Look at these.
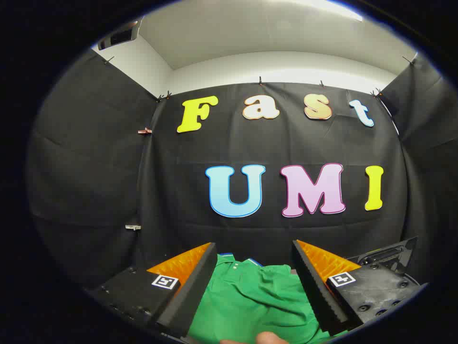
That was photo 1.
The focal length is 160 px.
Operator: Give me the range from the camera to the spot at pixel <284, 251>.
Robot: 28.8 inches
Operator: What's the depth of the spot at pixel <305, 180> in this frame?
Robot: 31.3 inches
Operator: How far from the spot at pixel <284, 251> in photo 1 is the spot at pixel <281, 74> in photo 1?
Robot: 60.5 inches
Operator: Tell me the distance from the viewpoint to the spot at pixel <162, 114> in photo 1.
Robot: 47.9 inches
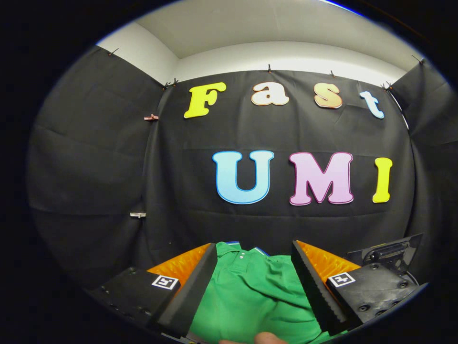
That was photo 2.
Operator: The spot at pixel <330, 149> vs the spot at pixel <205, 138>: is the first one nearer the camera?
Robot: yes
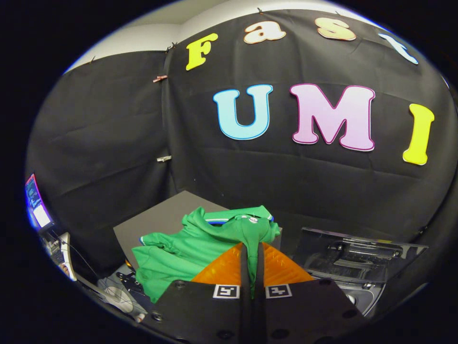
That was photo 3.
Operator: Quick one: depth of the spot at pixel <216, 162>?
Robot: 37.7 inches
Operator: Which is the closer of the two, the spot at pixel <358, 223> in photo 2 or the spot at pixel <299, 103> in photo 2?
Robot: the spot at pixel <358, 223> in photo 2
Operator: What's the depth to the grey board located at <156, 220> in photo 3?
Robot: 15.9 inches
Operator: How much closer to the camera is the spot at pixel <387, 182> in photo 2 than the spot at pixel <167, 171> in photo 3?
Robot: 24.2 inches
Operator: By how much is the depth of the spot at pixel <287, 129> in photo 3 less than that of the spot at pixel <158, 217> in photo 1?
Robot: 13.9 inches
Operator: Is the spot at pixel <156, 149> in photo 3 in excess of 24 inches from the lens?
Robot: yes
